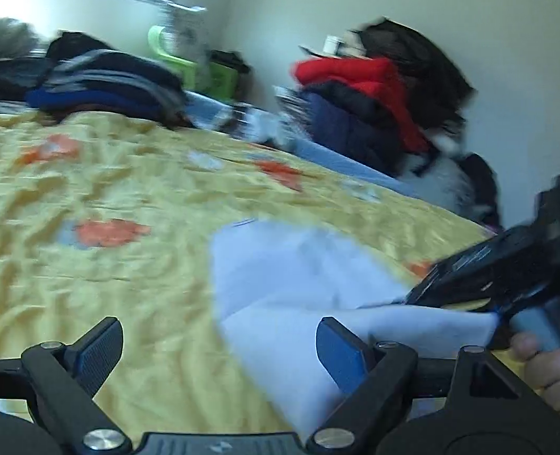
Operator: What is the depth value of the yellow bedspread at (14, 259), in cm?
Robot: ~26 cm
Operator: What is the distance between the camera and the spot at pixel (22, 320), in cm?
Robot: ~21 cm
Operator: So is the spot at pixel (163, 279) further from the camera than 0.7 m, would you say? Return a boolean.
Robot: False
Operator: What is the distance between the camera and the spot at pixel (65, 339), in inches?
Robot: ~9 in
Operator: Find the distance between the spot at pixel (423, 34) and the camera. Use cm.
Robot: ~204 cm
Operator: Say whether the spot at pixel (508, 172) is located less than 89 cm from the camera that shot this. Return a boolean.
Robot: False
